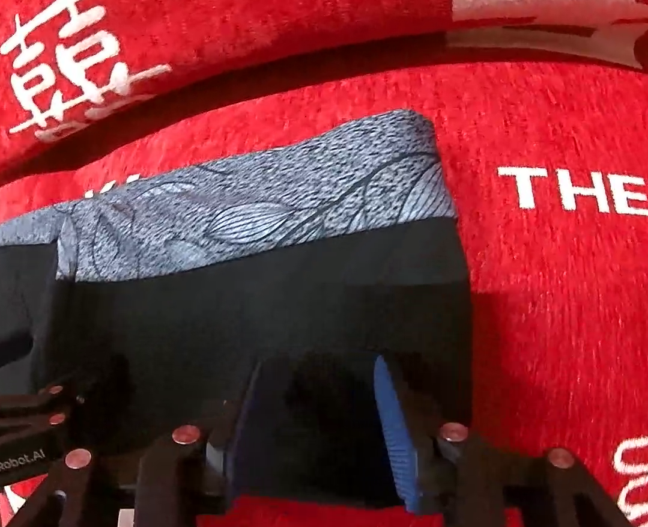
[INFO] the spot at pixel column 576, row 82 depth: 17.3 cm
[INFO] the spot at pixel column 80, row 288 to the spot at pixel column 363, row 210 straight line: 16.0 cm
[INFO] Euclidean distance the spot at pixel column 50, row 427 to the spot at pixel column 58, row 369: 7.4 cm
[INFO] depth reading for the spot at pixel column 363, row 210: 14.4 cm
